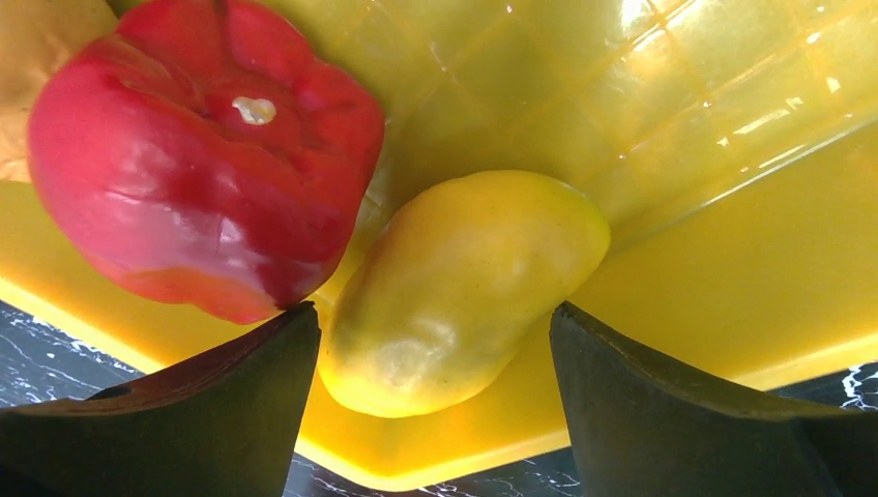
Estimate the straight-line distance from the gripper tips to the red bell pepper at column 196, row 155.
~85 mm
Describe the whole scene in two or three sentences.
A glossy red pepper and a smooth yellow fruit lie in a yellow container, with part of a tan object showing in the top left corner. Two dark gripper fingers reach in from the bottom, on either side of the yellow fruit. The container rests on a dark surface with white marble-like veins.
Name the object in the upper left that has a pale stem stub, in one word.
Pepper
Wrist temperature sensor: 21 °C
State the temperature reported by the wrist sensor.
21 °C
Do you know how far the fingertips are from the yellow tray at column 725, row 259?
~88 mm
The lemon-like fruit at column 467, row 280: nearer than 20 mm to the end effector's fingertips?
no
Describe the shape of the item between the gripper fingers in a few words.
A rounded, elongated oval
